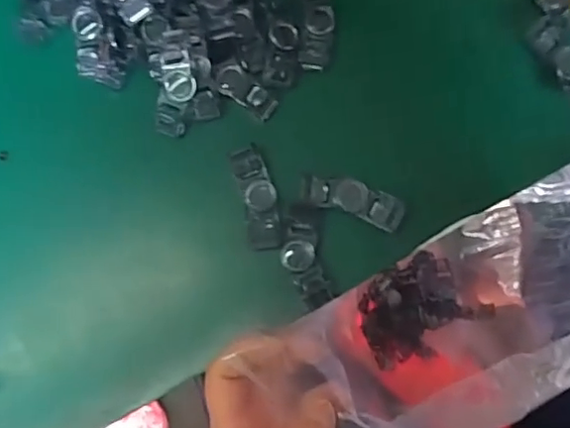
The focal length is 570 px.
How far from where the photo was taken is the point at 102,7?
33.0cm

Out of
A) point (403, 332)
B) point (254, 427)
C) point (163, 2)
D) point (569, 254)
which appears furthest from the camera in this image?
point (403, 332)

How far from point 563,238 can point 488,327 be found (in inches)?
4.42

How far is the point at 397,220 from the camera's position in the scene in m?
0.32

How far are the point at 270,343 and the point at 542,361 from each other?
173 millimetres

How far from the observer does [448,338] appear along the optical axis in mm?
575

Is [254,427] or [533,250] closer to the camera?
[254,427]

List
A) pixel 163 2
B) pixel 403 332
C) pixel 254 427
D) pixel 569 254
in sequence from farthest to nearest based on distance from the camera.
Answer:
1. pixel 403 332
2. pixel 569 254
3. pixel 163 2
4. pixel 254 427

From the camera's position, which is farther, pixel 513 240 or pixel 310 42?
pixel 513 240

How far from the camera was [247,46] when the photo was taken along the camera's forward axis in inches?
13.22

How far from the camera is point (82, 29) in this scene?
33.4 cm

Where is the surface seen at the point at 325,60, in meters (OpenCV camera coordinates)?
(0.024, -0.093, 0.341)

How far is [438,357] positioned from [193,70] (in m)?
0.39

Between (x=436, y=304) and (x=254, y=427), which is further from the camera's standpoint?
(x=436, y=304)

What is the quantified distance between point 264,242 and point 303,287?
3.3 cm

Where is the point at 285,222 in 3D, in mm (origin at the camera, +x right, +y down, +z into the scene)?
(0, 5, 321)

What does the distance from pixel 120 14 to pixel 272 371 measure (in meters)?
0.22

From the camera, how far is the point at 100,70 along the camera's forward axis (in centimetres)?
32.8

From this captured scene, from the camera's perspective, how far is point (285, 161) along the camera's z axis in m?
0.34

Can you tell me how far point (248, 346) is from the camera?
292 mm

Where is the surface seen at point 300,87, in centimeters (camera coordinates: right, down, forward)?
(0.9, -7.7, 34.2)

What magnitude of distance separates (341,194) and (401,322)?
0.982ft

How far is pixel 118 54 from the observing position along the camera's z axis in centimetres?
32.8
